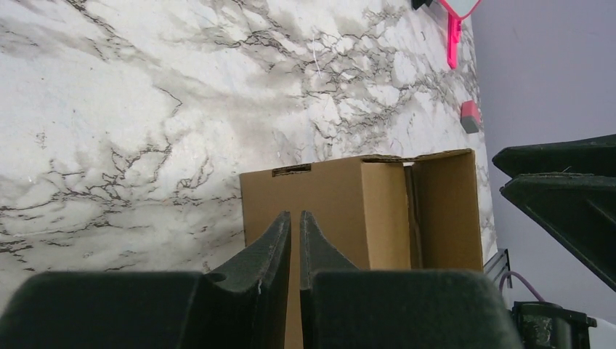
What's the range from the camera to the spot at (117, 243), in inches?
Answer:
6.0 inches
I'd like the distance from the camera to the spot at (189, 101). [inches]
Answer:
7.4 inches
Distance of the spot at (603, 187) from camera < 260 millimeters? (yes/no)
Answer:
yes
